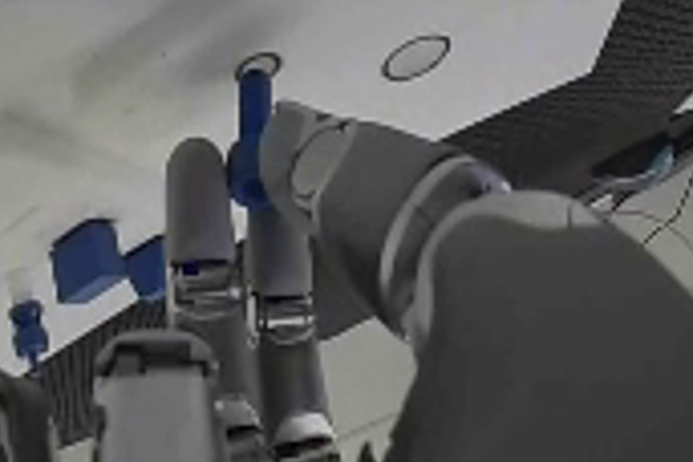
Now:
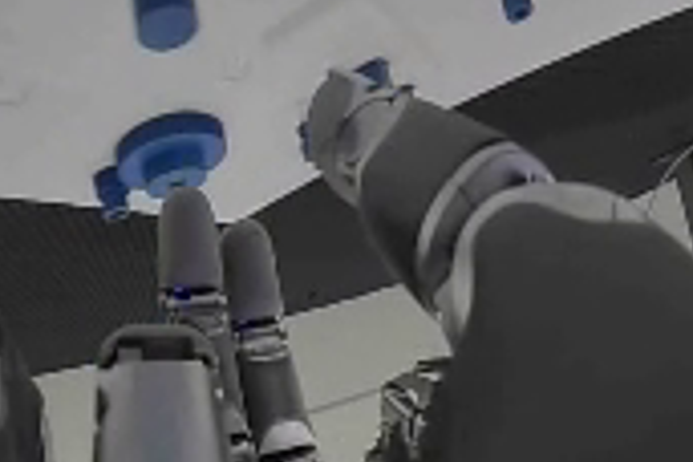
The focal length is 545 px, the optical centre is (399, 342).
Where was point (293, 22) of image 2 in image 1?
out of view
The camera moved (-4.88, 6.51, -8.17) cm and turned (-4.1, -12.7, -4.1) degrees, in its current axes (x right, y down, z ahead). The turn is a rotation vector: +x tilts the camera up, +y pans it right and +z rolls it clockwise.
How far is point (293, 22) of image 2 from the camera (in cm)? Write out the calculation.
Match in image 1: out of view, so can't triangulate
Depth by eye ≈ 21.7 cm
